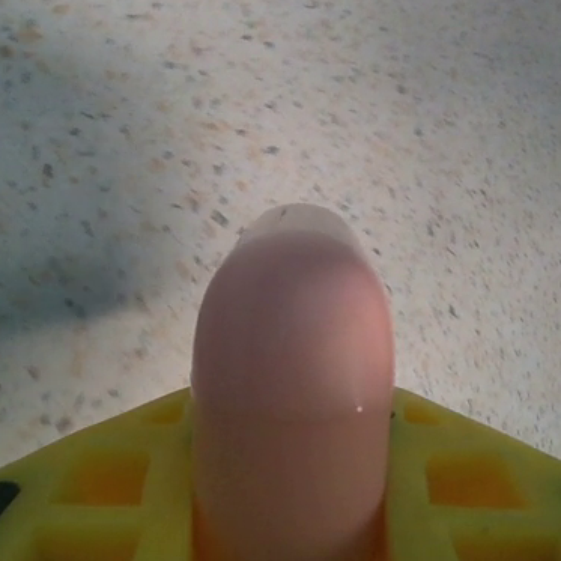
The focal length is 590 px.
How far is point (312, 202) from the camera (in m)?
0.173
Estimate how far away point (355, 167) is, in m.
0.190
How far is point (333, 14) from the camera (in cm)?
19.3
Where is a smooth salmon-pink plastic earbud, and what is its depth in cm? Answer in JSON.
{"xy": [292, 373], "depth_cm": 5.4}
